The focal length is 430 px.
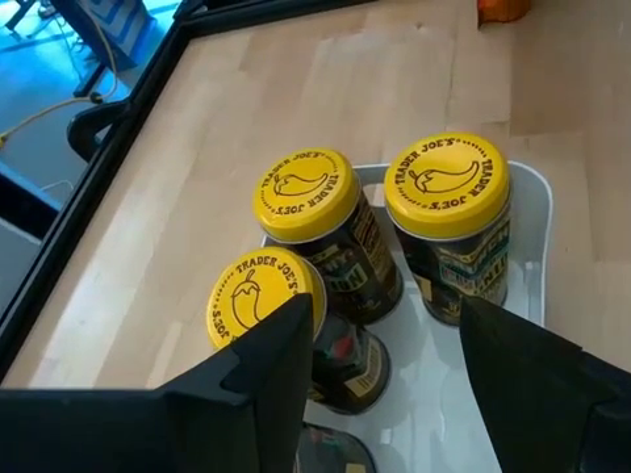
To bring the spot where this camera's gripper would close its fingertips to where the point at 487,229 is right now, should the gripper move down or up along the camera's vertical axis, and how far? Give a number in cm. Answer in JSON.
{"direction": "up", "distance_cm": 2.3}

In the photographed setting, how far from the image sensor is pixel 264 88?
0.437 metres

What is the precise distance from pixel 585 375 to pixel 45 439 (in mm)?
69

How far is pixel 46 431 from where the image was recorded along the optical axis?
0.120 ft

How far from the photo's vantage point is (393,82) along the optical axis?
1.224 feet

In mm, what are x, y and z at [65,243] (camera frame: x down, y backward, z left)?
(7, -411, 236)

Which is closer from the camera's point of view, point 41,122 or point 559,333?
point 559,333

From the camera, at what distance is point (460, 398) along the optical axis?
22.0 centimetres

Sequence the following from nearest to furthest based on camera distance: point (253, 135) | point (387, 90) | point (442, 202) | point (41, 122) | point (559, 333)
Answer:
point (442, 202) < point (559, 333) < point (387, 90) < point (253, 135) < point (41, 122)

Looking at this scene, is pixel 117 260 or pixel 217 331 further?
pixel 117 260

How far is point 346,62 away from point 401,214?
295 millimetres

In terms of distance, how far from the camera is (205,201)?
381 millimetres

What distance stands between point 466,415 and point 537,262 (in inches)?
3.44

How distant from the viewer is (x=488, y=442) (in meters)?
0.205

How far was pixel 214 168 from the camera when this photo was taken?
40.1 centimetres

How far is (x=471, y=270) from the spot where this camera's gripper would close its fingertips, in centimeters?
8.7

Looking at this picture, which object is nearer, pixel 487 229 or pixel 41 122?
pixel 487 229

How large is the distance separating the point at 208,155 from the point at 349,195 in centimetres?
26.6

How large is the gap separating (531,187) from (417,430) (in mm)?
136

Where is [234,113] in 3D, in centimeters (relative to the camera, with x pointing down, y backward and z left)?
(-12.4, -43.4, 8.1)

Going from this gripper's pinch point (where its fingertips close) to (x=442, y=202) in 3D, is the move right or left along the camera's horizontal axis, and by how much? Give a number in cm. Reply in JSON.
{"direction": "right", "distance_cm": 3.2}

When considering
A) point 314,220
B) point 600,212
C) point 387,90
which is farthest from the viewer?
point 387,90

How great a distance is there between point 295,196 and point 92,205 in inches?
12.83

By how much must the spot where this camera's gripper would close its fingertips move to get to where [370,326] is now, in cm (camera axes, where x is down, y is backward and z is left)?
(3.5, -14.9, -1.8)

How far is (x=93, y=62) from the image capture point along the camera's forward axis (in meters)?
2.749

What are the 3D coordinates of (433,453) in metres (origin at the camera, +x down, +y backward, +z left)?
(0.111, -0.211, -0.060)

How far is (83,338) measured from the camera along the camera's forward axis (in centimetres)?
35.0
